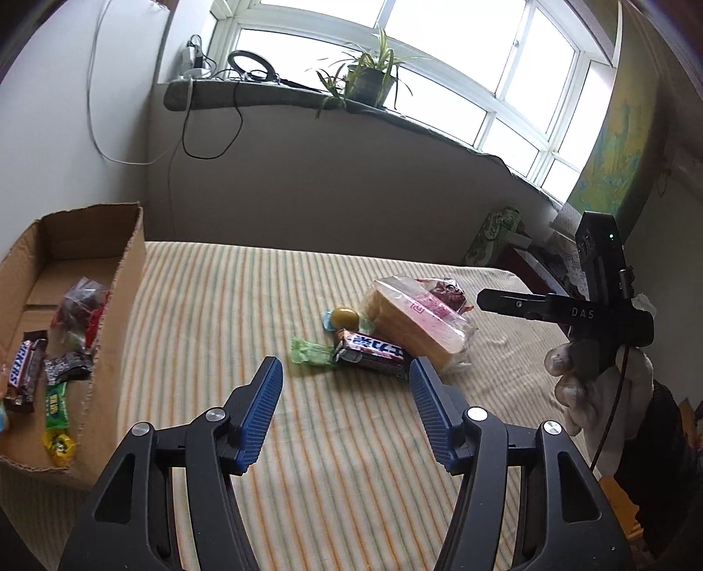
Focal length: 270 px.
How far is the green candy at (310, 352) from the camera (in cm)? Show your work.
Real size ≈ 3.6 cm
Opposite edges: (290, 349), (332, 356)
Apparent size = √((332 - 290)² + (356 - 349)²) = 43 px
Distance = focal length · real size / apparent size = 270 · 3.6 / 43 = 22.6 cm
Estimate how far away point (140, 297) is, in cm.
20.4
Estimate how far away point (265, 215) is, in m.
0.671
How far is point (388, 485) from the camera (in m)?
0.153
